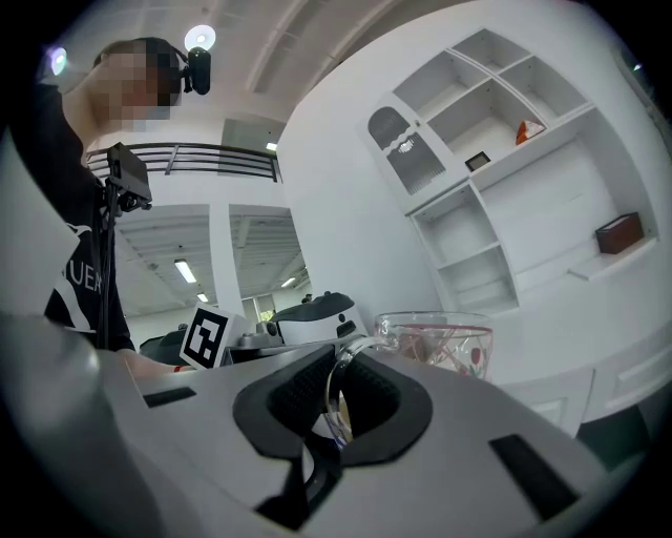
Query: How far from the camera would you say the surface at column 481, row 233 is? Answer in m. Round it.
Result: 0.61
Query: Please tell me the depth of the surface at column 363, row 349 as seen from the camera. Answer in m. Round it.
Result: 0.09
Query: Estimate the extra distance from the camera to the surface at column 254, row 187 compared with the surface at column 396, row 276. Answer in m. Round it.
Result: 0.85
